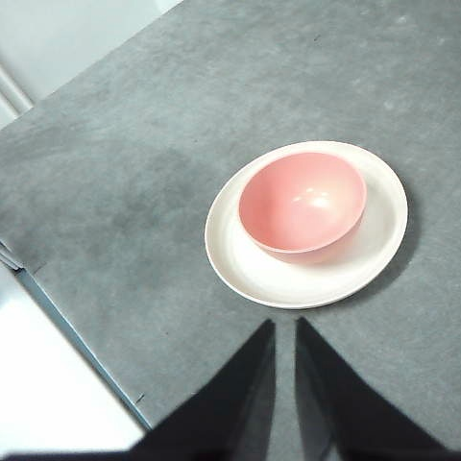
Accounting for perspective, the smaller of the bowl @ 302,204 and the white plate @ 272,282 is the bowl.
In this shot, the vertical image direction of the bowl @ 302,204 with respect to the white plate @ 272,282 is up.
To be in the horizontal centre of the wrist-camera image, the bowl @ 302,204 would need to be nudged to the left.
